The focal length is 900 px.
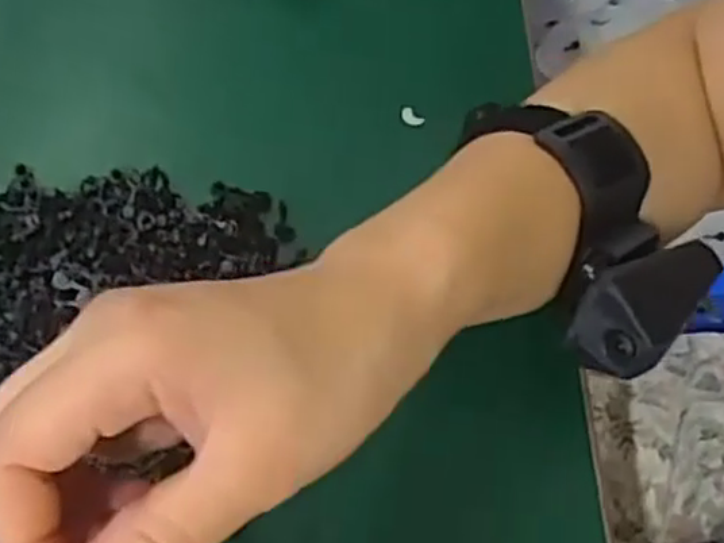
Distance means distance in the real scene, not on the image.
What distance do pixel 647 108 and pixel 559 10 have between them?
0.43 meters

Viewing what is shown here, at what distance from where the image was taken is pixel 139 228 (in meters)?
0.34

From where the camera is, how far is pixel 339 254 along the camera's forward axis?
0.838 ft

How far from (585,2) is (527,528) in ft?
1.77

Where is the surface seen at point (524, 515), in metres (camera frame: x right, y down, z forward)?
(0.057, 0.086, 0.318)

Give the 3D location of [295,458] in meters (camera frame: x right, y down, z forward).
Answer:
(-0.016, 0.045, 0.220)

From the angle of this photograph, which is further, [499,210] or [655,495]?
[655,495]

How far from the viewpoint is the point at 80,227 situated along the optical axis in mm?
344

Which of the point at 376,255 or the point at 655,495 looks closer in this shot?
the point at 376,255

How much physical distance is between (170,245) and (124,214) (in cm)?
2.4

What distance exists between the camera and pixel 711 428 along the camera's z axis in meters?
0.41

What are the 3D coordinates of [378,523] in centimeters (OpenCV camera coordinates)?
(0.6, 8.6, 30.8)

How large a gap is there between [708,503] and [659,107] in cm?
16.9

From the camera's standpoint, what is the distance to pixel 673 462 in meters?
0.42

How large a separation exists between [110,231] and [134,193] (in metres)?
0.02

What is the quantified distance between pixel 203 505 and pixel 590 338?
5.41 inches

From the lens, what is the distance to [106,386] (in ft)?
0.66

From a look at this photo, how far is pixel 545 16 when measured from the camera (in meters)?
0.73

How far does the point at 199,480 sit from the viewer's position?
21.3 centimetres

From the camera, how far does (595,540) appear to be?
1.035 feet
